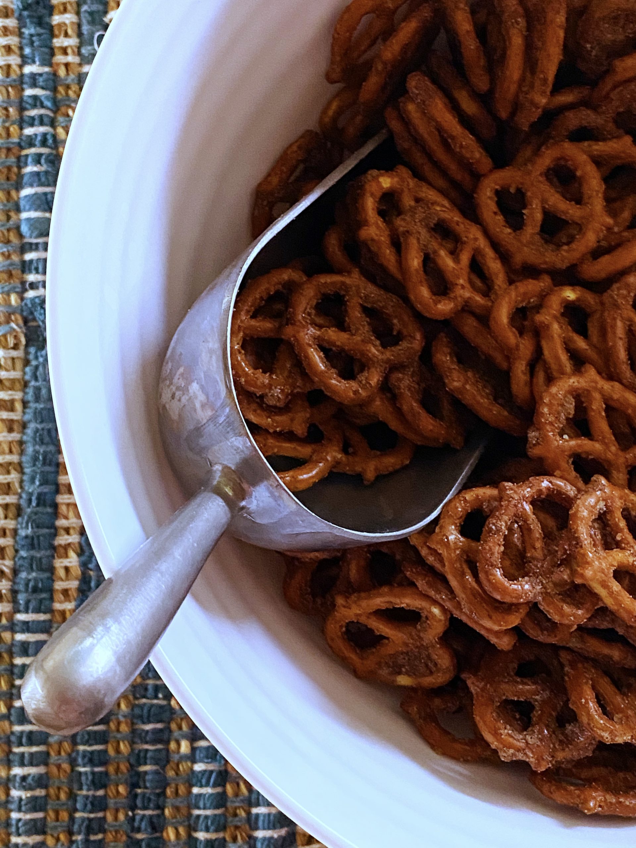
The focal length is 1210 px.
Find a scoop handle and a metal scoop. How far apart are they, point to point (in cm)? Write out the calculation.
Scoop handle: at (126, 613), depth ≈ 30.8 cm
Metal scoop: at (226, 489), depth ≈ 36.3 cm
Difference across the image ≈ 3.6 cm
Depth difference = 36.3 - 30.8 = 5.5 cm
Total distance = √(difference across the image² + depth difference²) = √(3.6² + 5.5²) = 6.6 cm
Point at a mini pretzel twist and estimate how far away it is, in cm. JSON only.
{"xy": [467, 559], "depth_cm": 38.0}
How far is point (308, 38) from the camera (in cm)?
40.4
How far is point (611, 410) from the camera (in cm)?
39.6
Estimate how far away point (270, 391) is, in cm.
38.2
